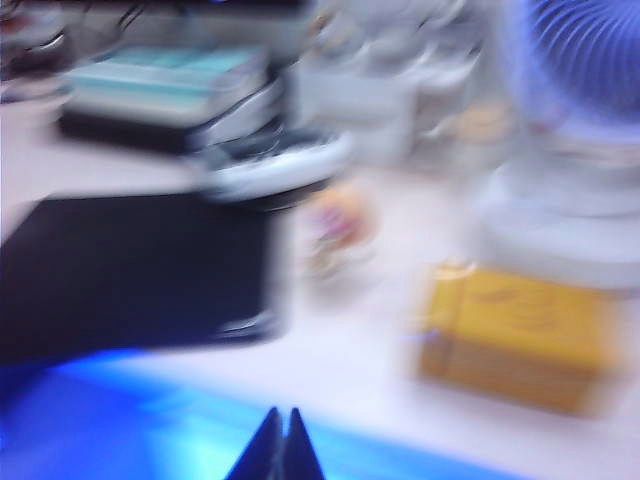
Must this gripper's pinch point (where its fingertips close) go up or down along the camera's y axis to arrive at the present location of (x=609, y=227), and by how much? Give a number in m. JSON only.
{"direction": "up", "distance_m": 0.047}

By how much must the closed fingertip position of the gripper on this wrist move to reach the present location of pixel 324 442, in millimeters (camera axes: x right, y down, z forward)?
(8, 107, 227)

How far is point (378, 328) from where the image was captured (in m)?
0.388

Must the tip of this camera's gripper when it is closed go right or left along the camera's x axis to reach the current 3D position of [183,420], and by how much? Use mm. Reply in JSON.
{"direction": "left", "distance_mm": 95}

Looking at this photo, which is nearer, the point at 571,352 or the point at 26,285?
the point at 571,352

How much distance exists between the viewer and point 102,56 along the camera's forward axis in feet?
2.495

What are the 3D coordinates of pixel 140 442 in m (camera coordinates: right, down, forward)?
(-0.129, 0.142, 0.319)

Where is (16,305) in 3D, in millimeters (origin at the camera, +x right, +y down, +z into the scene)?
(-282, 61, 416)

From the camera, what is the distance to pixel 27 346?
37.6 cm

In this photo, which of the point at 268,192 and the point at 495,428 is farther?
the point at 268,192

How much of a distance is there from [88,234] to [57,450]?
0.840ft

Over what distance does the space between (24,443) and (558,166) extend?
51.1 cm

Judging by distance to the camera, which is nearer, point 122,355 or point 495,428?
point 495,428

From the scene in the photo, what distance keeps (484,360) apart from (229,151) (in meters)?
0.386

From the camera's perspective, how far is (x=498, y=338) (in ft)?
1.004

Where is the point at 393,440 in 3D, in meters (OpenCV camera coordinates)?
(0.047, 0.140, 0.316)

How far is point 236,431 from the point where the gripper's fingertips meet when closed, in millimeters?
259

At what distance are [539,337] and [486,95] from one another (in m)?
0.410

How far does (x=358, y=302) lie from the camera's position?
1.358ft

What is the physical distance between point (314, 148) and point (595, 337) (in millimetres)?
357

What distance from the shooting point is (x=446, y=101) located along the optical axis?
59.2 centimetres

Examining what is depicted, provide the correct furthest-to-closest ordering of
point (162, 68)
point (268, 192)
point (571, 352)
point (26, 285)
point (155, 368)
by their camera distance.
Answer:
1. point (162, 68)
2. point (268, 192)
3. point (26, 285)
4. point (155, 368)
5. point (571, 352)

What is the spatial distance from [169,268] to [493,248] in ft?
1.091

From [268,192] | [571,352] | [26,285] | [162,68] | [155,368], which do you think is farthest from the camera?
[162,68]

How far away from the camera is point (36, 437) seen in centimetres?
32.5

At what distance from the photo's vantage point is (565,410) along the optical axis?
0.322 m

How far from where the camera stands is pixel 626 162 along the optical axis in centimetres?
43.0
